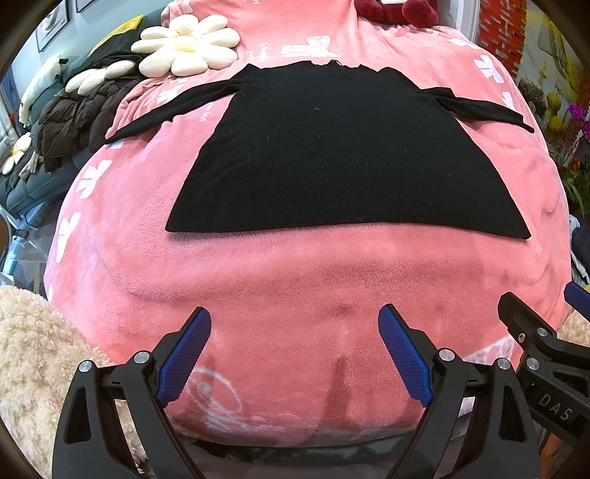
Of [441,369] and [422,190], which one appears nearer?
[441,369]

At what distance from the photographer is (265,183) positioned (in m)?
0.204

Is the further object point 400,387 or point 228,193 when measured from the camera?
point 228,193

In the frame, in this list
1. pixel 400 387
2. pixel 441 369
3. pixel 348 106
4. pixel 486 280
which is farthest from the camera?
pixel 348 106

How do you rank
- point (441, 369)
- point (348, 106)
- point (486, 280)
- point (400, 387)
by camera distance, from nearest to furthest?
point (441, 369) < point (400, 387) < point (486, 280) < point (348, 106)

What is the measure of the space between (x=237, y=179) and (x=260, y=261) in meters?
0.089

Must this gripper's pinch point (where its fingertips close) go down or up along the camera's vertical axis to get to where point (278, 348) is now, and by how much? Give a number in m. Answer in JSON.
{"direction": "down", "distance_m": 0.036}

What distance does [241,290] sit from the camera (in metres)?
0.166

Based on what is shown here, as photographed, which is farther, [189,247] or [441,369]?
[189,247]

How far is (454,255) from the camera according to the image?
0.169 meters

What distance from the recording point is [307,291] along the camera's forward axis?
0.164 meters

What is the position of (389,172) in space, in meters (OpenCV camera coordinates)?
(0.092, -0.074, 0.204)

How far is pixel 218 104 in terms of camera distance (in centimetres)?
33.0

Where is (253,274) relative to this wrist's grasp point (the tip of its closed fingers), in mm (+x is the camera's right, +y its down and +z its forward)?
(-33, -13, 41)

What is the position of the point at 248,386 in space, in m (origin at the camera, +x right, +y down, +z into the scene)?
(-0.034, 0.098, 0.136)

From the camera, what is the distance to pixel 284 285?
16.7cm

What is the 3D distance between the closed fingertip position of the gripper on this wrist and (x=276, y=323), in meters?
0.035

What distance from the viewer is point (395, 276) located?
0.165m

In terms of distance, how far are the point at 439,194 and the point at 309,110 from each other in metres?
0.194

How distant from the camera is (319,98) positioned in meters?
0.286

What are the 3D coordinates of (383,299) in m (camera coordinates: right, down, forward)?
(0.065, 0.040, 0.159)

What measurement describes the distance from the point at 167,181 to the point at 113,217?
0.321ft

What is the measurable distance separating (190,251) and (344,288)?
0.438ft

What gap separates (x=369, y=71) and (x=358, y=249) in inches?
19.05

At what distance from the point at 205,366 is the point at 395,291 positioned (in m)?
0.155

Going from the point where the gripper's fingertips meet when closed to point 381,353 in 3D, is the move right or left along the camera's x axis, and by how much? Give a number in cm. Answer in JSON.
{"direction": "right", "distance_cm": 6.1}

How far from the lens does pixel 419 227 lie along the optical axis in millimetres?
181
